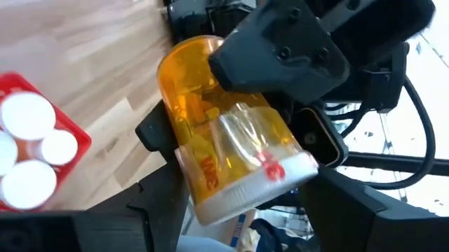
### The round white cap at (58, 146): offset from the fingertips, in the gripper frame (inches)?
left by 7.4, down by 1.7, forward by 4.7

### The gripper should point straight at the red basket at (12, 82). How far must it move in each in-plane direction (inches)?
left by 8.3, up by 0.9

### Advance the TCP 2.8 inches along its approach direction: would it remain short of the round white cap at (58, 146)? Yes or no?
yes

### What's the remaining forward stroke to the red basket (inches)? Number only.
4.6

